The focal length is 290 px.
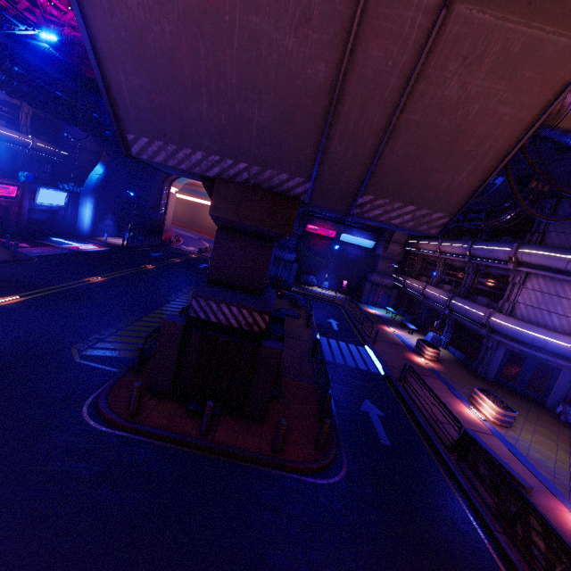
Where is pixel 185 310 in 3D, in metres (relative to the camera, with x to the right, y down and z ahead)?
(-3.79, 0.93, 10.78)

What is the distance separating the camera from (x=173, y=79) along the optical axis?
6.82 m

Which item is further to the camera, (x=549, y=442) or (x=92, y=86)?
(x=92, y=86)

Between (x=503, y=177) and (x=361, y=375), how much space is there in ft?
37.9

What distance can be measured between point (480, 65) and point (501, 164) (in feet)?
7.74

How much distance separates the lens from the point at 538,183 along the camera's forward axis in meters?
15.5

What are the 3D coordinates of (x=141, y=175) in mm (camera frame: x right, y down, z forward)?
(-18437, -14099, 36531)

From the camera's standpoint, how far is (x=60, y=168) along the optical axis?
115ft

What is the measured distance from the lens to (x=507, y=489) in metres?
8.94

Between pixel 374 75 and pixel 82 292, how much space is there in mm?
18555

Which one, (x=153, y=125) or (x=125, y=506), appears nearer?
(x=125, y=506)

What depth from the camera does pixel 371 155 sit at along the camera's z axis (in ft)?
24.1

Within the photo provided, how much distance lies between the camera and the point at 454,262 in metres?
27.0

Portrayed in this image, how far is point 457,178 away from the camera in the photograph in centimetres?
739

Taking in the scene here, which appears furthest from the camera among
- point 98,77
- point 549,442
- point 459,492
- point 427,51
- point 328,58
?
point 549,442

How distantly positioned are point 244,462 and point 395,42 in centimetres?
1061

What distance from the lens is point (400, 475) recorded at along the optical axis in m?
9.23

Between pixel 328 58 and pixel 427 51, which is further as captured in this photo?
pixel 328 58

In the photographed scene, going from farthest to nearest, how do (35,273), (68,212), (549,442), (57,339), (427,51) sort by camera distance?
(68,212) → (35,273) → (549,442) → (57,339) → (427,51)

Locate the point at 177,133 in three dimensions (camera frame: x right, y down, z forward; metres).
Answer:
(-3.01, -4.22, 7.92)

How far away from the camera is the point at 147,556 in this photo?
18.0ft

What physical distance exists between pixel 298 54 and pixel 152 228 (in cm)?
3600

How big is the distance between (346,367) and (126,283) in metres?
16.5
